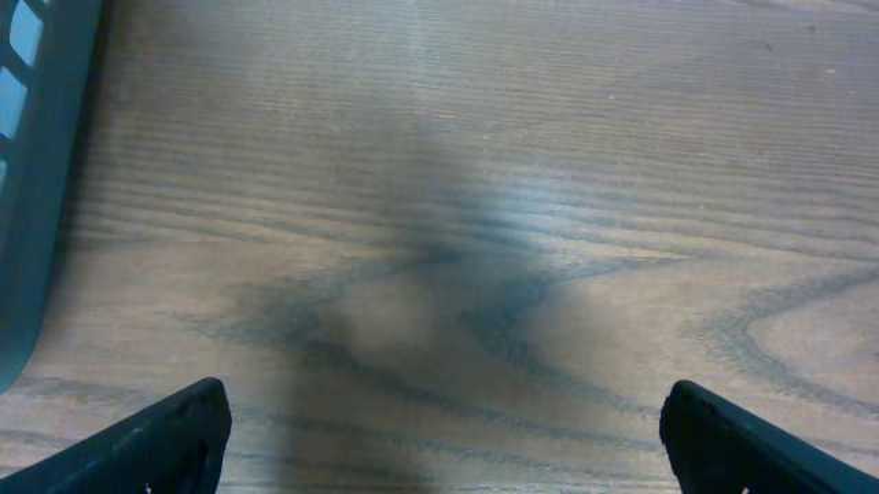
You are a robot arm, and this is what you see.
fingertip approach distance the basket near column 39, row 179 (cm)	11.5
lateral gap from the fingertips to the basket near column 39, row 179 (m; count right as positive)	-0.175
